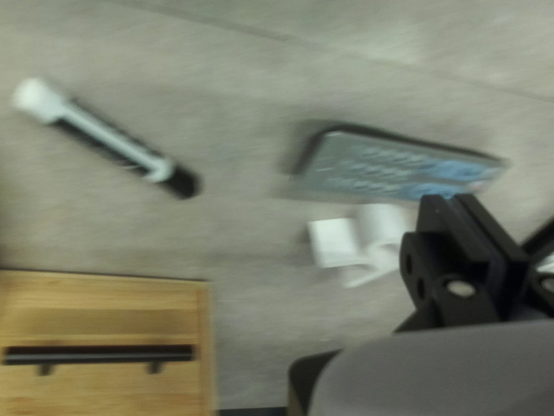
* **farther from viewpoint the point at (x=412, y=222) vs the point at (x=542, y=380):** the point at (x=412, y=222)
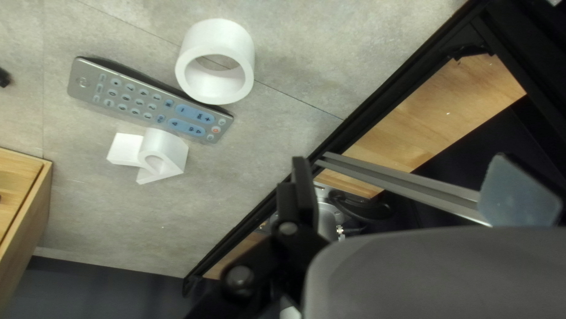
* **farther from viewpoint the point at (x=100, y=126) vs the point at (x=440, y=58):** the point at (x=100, y=126)
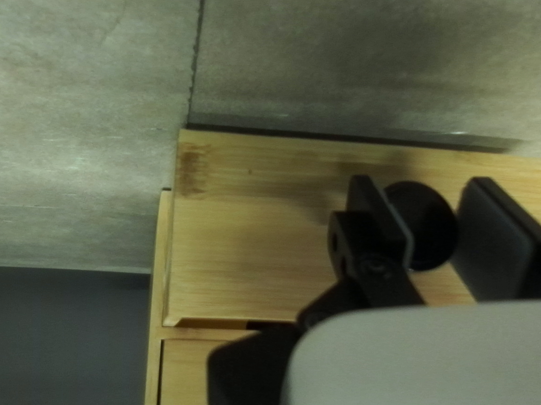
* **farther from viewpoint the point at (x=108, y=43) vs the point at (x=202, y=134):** the point at (x=202, y=134)
